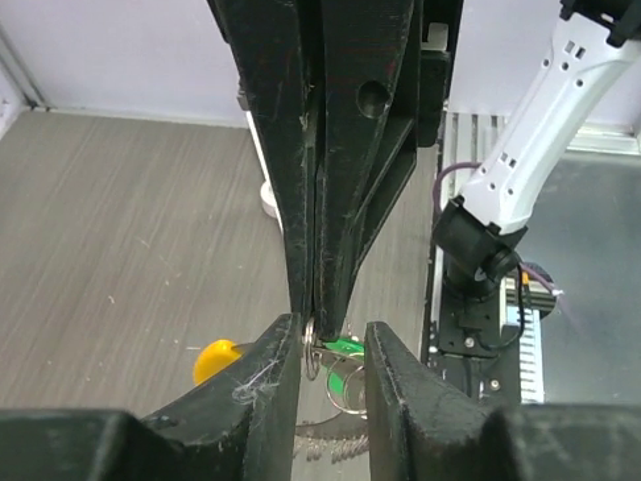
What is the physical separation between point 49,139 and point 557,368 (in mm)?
816

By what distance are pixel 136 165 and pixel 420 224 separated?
43.6cm

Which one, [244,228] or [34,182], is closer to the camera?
[244,228]

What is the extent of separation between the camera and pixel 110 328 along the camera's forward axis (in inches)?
24.98

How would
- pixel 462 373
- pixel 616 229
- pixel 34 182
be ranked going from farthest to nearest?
pixel 34 182, pixel 616 229, pixel 462 373

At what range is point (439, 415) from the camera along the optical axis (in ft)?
0.247

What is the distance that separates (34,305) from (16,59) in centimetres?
45.0

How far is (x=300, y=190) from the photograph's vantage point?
5.85 inches

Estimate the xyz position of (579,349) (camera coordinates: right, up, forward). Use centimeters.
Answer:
(29.6, -12.5, 57.2)

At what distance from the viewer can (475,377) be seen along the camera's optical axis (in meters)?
0.562

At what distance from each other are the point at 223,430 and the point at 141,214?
2.352ft

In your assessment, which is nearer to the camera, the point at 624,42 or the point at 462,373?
the point at 624,42

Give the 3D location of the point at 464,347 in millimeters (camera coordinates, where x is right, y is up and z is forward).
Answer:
(165, -122, 578)

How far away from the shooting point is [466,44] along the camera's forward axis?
71.7 centimetres

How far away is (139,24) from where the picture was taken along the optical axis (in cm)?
77.5

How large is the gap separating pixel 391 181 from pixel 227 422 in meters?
0.131

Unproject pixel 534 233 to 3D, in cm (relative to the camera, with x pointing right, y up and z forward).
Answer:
(28.2, 0.9, 66.9)

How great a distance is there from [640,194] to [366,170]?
2.302 feet

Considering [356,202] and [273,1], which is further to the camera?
[356,202]

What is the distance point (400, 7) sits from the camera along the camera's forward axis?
0.117m

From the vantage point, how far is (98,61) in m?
0.842

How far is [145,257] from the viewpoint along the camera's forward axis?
2.277 feet

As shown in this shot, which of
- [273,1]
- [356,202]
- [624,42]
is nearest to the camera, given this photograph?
[273,1]
